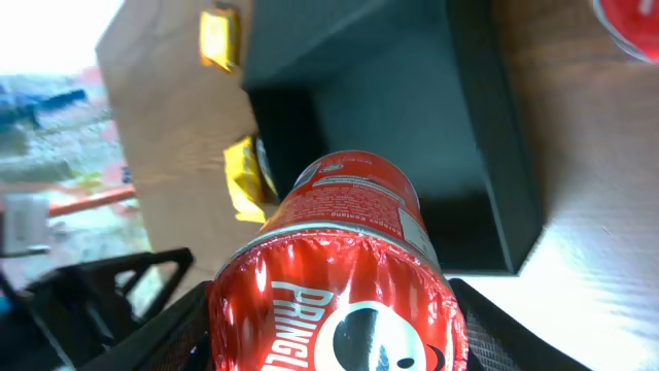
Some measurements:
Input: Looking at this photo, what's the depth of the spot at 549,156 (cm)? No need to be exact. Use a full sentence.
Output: By my estimate, the spot at 549,156 is 23 cm from the camera.
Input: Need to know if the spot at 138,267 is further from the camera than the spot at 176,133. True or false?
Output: false
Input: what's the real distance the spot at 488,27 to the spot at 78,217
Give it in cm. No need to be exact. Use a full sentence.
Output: The spot at 78,217 lies at a distance from the spot at 488,27 of about 113 cm.
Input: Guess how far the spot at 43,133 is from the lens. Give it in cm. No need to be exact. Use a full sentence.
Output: Measured from the camera, the spot at 43,133 is 91 cm away.
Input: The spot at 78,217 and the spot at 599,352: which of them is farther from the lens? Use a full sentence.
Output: Of the spot at 78,217 and the spot at 599,352, the one farther from the camera is the spot at 78,217.
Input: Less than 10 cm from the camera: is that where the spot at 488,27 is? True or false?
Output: false
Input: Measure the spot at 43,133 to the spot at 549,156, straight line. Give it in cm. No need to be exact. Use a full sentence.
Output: The distance separating the spot at 43,133 and the spot at 549,156 is roughly 117 cm.
